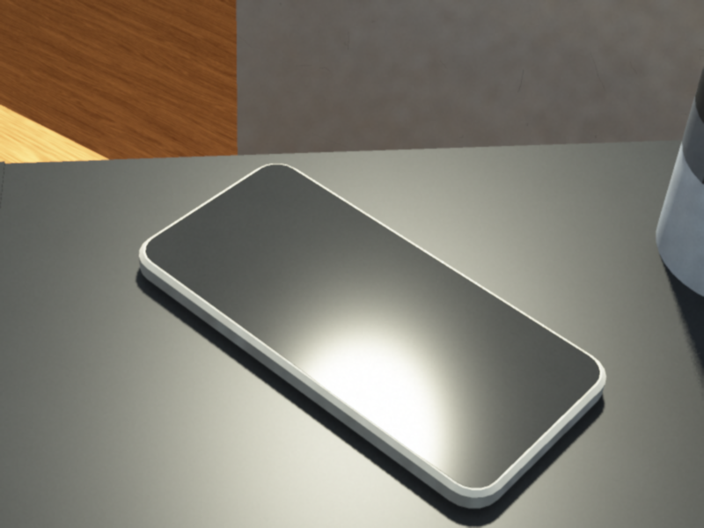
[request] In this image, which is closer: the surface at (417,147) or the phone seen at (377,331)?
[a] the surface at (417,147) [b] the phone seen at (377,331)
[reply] b
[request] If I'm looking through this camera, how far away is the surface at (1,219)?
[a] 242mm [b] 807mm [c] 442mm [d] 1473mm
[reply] c
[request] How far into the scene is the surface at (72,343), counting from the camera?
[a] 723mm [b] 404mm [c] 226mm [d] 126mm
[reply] b
